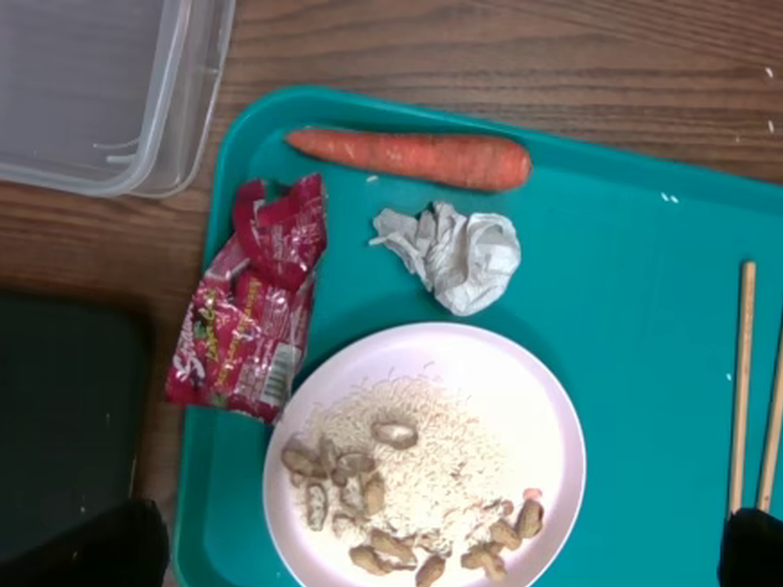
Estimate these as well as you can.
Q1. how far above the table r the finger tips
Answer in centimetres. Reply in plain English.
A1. The tool tip's height over the table is 24.0 centimeters.

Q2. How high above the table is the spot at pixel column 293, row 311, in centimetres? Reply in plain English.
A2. The spot at pixel column 293, row 311 is 2.0 centimeters above the table.

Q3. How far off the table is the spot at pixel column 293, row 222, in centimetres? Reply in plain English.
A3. The spot at pixel column 293, row 222 is 3.4 centimeters above the table.

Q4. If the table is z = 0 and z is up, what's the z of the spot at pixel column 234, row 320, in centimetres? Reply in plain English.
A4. Relative to the table, the height of the spot at pixel column 234, row 320 is 1.8 centimeters.

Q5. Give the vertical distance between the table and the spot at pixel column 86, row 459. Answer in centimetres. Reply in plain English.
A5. The spot at pixel column 86, row 459 is 0.0 centimeters above the table.

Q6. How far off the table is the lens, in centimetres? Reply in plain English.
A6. The camera is 33.1 centimeters above the table.

